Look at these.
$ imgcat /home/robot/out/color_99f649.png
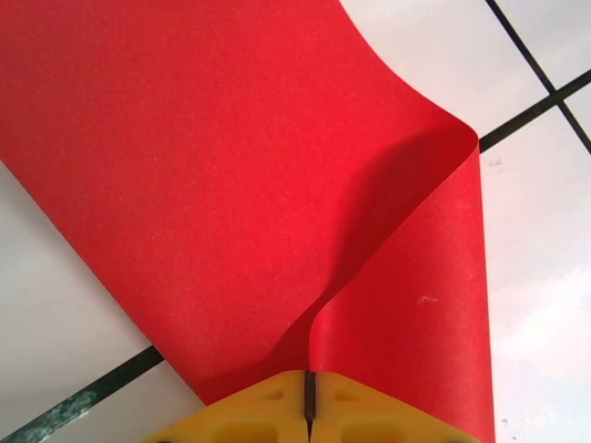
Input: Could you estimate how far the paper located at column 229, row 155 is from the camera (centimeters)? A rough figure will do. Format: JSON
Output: {"result_cm": 10}
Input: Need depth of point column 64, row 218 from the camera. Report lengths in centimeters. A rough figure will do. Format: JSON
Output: {"result_cm": 9}
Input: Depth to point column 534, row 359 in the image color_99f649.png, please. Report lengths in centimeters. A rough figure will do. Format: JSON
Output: {"result_cm": 12}
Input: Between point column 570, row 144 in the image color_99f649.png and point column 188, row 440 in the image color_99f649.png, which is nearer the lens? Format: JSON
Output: {"result": "point column 188, row 440 in the image color_99f649.png"}
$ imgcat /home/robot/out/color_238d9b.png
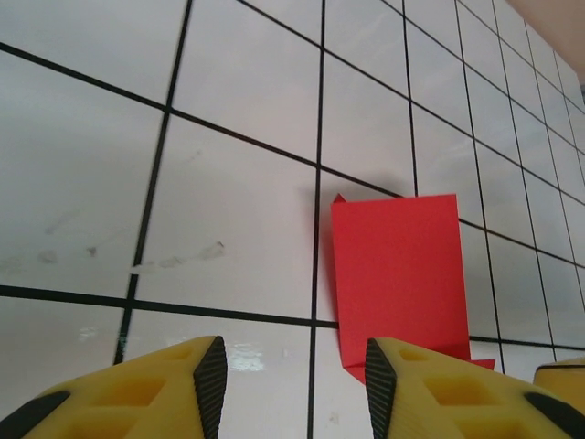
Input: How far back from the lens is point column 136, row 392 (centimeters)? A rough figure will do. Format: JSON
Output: {"result_cm": 7}
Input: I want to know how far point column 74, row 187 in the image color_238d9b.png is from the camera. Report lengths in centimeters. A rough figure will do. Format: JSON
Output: {"result_cm": 15}
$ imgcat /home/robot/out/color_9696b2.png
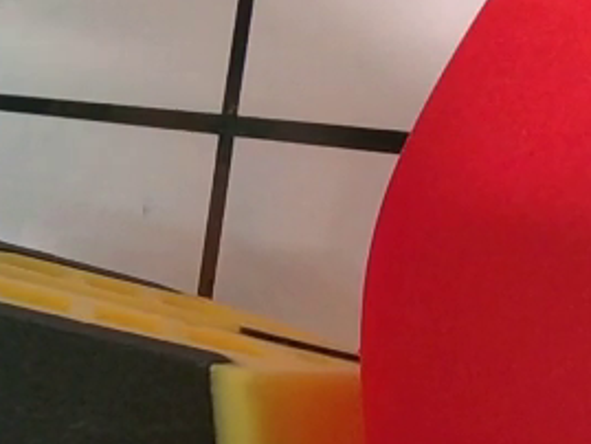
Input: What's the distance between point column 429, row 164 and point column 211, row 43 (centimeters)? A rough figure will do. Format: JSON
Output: {"result_cm": 6}
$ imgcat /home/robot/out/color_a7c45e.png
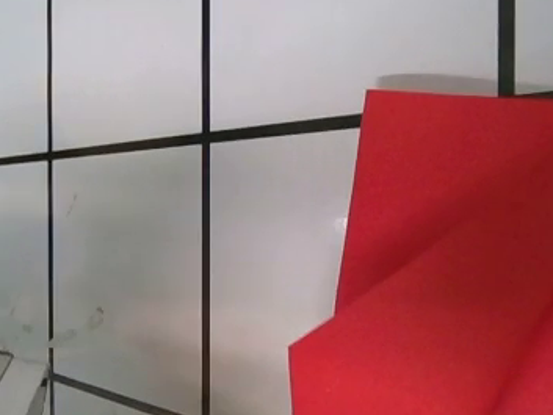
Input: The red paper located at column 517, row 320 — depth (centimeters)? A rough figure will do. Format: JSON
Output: {"result_cm": 14}
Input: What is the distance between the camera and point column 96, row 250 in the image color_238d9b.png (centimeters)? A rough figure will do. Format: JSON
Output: {"result_cm": 15}
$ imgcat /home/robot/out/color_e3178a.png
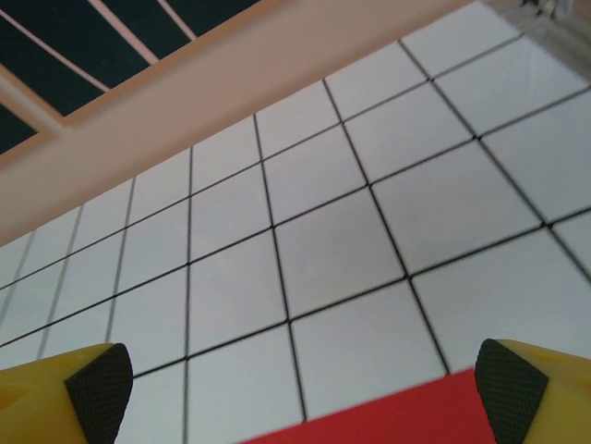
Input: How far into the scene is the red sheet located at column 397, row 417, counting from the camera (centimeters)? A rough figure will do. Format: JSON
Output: {"result_cm": 23}
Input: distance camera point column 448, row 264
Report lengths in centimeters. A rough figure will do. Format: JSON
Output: {"result_cm": 27}
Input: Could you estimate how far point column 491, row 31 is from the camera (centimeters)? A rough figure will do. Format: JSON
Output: {"result_cm": 38}
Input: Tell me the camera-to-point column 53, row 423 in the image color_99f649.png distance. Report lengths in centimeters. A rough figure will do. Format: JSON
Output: {"result_cm": 8}
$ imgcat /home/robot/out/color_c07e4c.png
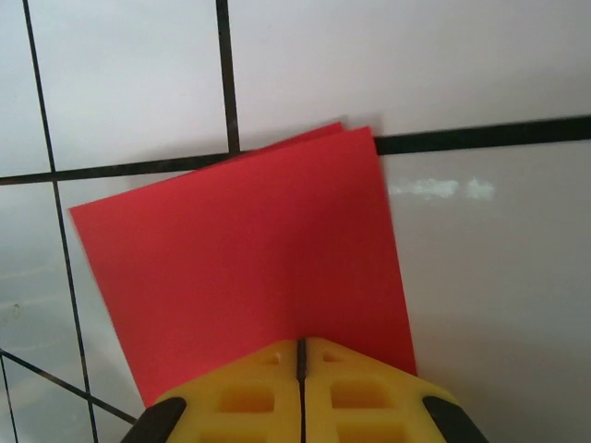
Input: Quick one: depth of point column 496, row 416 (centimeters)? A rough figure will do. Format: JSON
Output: {"result_cm": 7}
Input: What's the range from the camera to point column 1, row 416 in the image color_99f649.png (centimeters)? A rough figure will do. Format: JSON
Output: {"result_cm": 8}
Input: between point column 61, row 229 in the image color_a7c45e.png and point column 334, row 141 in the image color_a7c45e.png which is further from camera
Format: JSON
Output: {"result": "point column 61, row 229 in the image color_a7c45e.png"}
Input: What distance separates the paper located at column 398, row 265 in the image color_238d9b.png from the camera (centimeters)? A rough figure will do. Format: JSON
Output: {"result_cm": 22}
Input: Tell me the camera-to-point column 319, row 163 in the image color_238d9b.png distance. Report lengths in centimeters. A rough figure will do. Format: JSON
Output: {"result_cm": 24}
